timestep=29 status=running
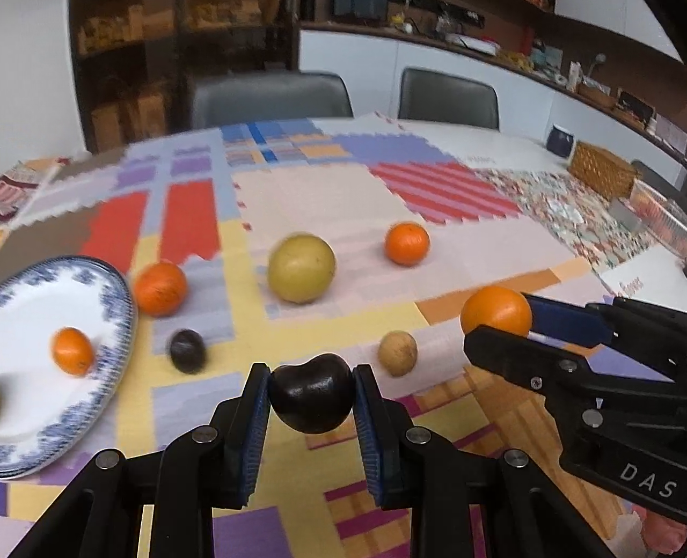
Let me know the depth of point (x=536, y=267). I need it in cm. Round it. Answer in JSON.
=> {"result_cm": 32}
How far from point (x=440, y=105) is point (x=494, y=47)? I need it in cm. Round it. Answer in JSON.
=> {"result_cm": 73}
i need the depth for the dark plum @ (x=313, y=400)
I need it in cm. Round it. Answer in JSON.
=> {"result_cm": 10}
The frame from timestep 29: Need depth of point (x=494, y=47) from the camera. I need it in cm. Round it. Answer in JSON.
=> {"result_cm": 113}
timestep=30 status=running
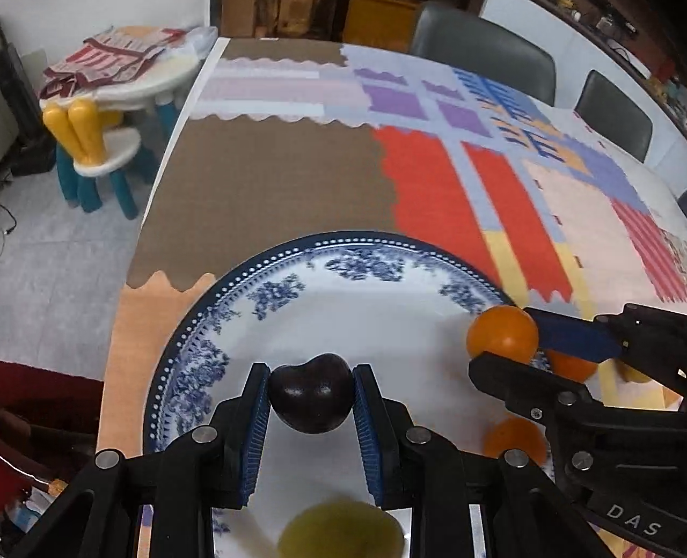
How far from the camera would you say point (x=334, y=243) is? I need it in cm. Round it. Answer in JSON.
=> {"result_cm": 18}
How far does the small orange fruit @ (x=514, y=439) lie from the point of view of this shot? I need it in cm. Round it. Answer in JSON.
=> {"result_cm": 13}
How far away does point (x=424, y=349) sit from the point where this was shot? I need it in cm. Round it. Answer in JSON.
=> {"result_cm": 17}
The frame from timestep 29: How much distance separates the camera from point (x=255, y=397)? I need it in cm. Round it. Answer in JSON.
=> {"result_cm": 9}
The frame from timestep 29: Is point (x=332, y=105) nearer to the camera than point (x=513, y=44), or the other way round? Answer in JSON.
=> {"result": "point (x=332, y=105)"}
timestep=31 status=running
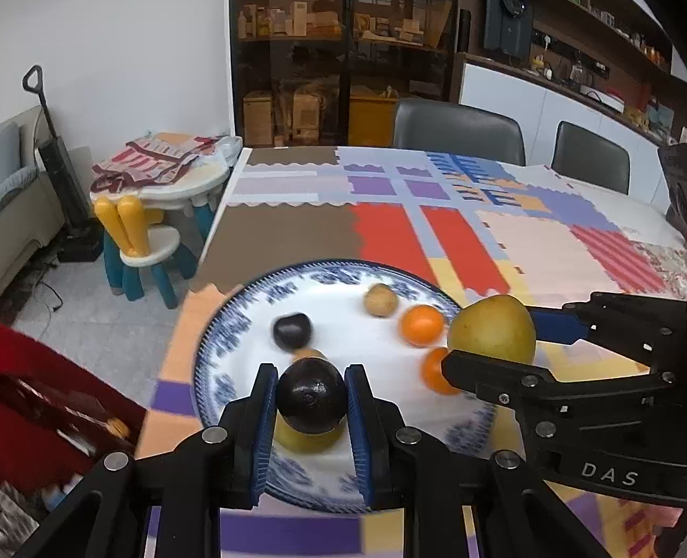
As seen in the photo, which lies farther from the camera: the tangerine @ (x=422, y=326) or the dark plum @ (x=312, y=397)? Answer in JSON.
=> {"result": "tangerine"}
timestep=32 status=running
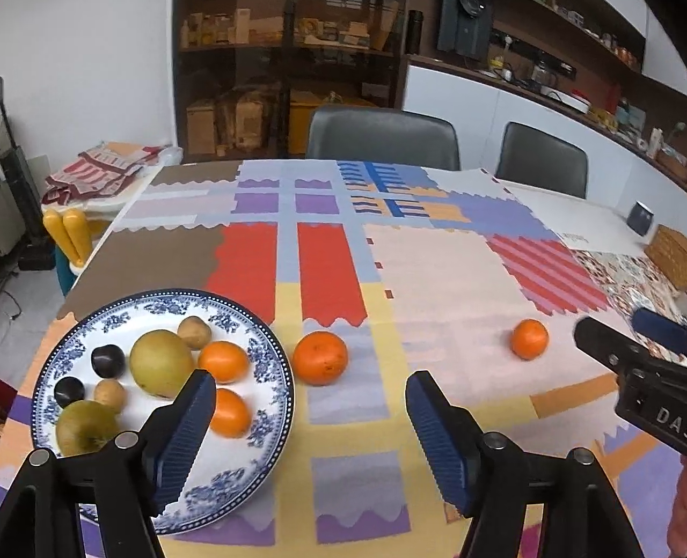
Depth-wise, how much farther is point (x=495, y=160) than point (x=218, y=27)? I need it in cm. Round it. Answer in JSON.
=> {"result_cm": 30}
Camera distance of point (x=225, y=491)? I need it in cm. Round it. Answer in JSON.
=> {"result_cm": 16}
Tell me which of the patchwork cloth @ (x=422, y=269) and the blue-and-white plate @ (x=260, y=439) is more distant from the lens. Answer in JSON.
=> {"result": "patchwork cloth"}
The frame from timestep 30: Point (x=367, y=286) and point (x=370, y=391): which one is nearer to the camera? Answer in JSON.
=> {"result": "point (x=370, y=391)"}
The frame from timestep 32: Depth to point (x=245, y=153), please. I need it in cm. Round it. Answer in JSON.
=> {"result_cm": 123}
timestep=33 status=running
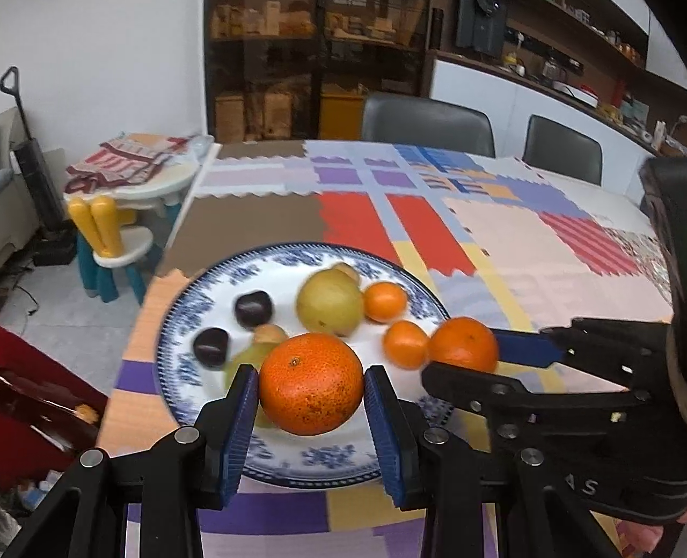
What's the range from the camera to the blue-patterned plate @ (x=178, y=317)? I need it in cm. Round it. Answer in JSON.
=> {"result_cm": 22}
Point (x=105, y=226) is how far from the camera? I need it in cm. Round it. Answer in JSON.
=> {"result_cm": 90}
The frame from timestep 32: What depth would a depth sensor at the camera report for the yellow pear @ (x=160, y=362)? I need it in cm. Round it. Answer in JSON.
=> {"result_cm": 19}
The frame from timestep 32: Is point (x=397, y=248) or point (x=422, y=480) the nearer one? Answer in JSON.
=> {"result": "point (x=422, y=480)"}
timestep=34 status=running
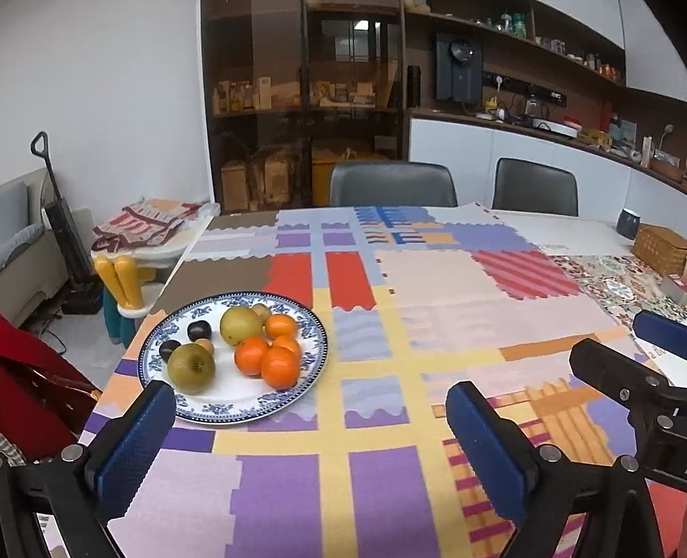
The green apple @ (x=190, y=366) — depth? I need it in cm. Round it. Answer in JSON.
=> {"result_cm": 28}
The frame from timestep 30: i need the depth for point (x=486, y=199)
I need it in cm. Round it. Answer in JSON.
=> {"result_cm": 26}
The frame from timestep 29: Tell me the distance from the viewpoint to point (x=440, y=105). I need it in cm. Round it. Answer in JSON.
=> {"result_cm": 88}
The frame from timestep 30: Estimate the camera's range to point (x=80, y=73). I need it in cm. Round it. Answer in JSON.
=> {"result_cm": 62}
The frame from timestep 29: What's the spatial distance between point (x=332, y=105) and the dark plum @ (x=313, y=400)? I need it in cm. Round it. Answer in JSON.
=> {"result_cm": 74}
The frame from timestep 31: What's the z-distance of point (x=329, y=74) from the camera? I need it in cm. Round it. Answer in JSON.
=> {"result_cm": 114}
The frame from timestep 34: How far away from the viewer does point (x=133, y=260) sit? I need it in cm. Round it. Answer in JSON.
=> {"result_cm": 110}
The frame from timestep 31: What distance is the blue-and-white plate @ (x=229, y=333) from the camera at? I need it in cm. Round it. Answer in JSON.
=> {"result_cm": 23}
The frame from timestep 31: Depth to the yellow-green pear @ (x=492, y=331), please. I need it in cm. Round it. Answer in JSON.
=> {"result_cm": 14}
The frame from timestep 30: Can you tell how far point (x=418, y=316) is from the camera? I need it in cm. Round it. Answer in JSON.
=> {"result_cm": 18}
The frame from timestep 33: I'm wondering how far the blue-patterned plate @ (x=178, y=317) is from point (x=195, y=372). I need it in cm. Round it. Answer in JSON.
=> {"result_cm": 5}
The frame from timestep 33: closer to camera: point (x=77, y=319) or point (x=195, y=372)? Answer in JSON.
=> {"result": "point (x=195, y=372)"}
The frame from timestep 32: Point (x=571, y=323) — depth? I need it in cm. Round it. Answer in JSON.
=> {"result_cm": 34}
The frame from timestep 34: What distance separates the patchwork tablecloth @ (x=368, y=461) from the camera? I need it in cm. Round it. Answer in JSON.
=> {"result_cm": 24}
